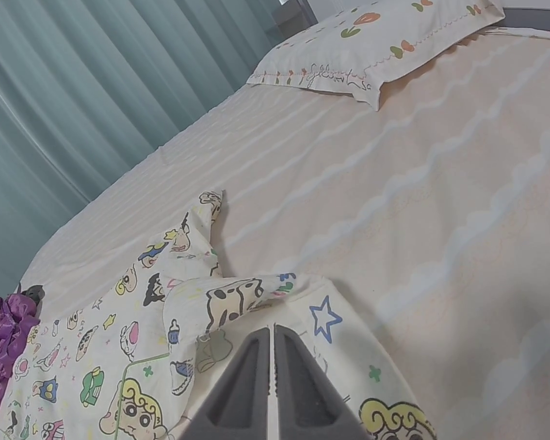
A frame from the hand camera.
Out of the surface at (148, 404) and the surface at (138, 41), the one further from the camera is the surface at (138, 41).
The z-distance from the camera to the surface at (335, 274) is 179 mm.
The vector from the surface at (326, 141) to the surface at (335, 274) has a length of 196 mm.
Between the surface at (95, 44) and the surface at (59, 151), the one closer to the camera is the surface at (95, 44).
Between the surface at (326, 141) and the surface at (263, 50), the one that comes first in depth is the surface at (326, 141).
